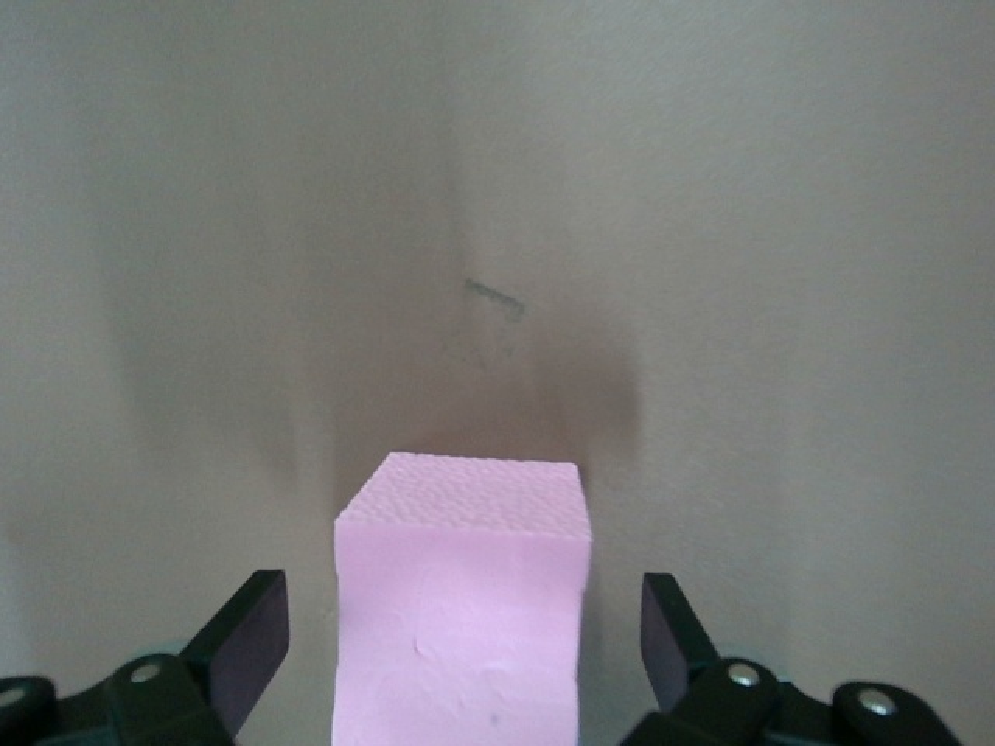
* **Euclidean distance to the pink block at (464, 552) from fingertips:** 37 millimeters
